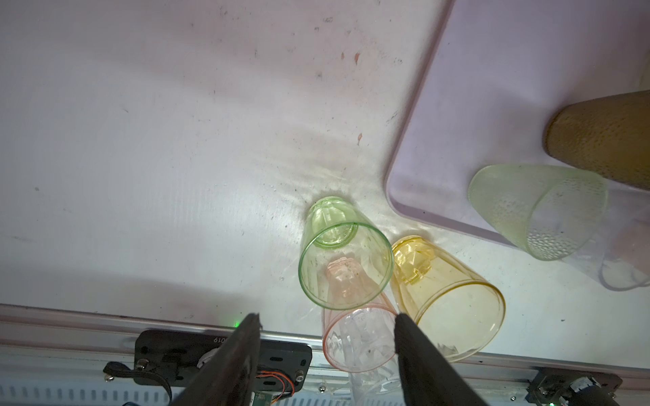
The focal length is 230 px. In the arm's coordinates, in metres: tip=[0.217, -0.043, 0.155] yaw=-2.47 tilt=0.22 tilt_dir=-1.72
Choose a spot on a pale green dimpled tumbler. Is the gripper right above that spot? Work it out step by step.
Pale green dimpled tumbler: pixel (542, 205)
Spot straight below the gripper: (302, 206)
Gap right in the picture ≈ 0.176 m
Gap up in the picture ≈ 0.020 m
Picture right, in the arm's axes = (cos(yaw), sin(yaw)) = (cos(-2.47), sin(-2.47)) = (-0.783, -0.622)
Picture up, in the arm's axes = (-sin(yaw), cos(yaw)) = (0.622, -0.783)
Move = gap right × picture right + gap up × picture up = 0.176 × (-0.783, -0.622) + 0.020 × (0.622, -0.783) = (-0.125, -0.125) m
New position = tip + move = (0.217, -0.043) + (-0.125, -0.125) = (0.092, -0.168) m
Length of the move = √((-0.125)² + (-0.125)²) = 0.177 m
Lined up (within 0.02 m)? 0.177 ≥ 0.02, so no
